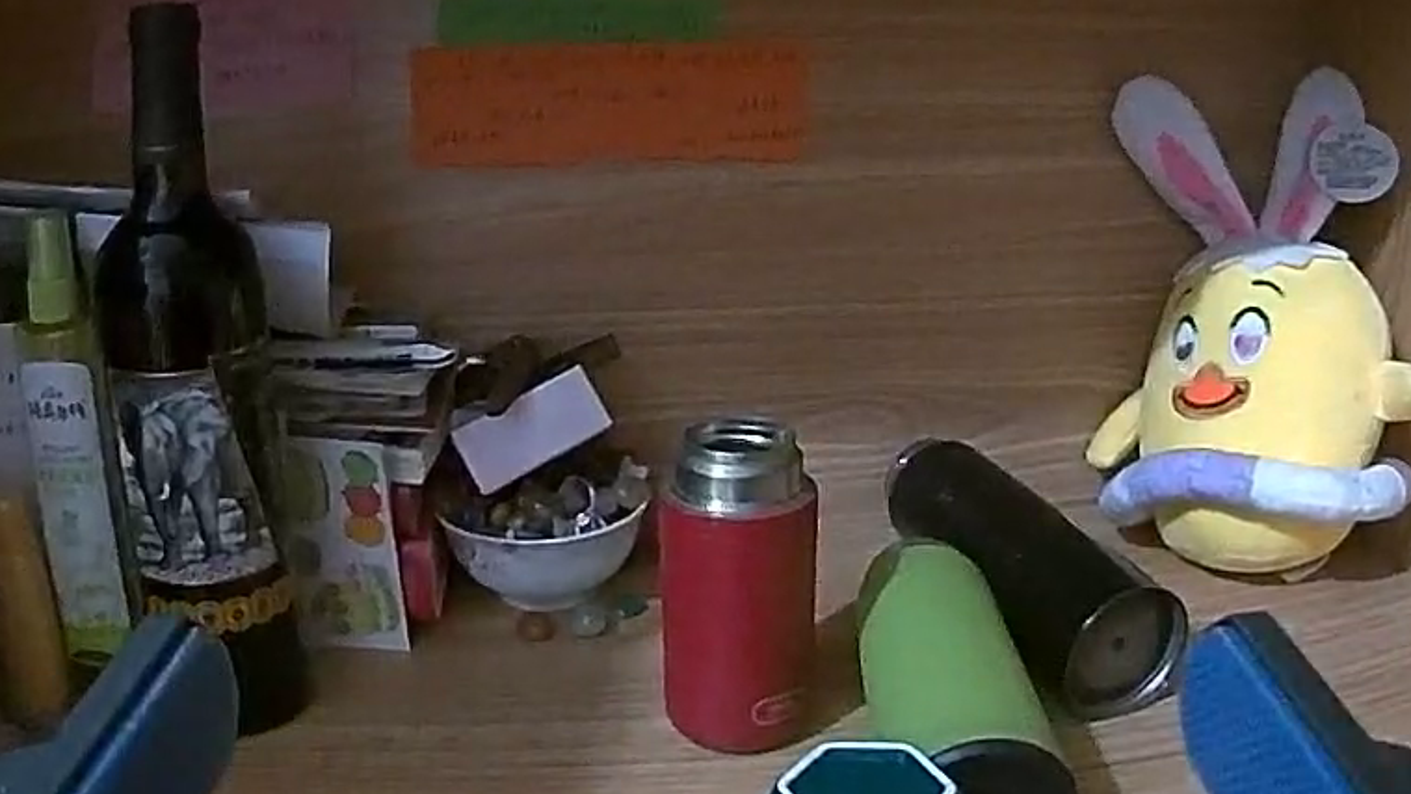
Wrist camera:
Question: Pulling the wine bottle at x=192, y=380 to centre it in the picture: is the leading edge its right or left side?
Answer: Right.

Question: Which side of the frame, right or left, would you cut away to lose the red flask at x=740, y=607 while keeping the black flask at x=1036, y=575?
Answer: Left.

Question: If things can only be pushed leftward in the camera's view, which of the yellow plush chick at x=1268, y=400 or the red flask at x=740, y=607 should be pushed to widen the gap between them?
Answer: The red flask.

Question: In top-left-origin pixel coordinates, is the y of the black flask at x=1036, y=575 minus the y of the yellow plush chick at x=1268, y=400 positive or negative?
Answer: Positive.

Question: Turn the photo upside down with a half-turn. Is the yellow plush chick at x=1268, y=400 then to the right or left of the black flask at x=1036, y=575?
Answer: Left.

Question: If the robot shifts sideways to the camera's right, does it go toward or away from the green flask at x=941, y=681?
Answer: Toward.

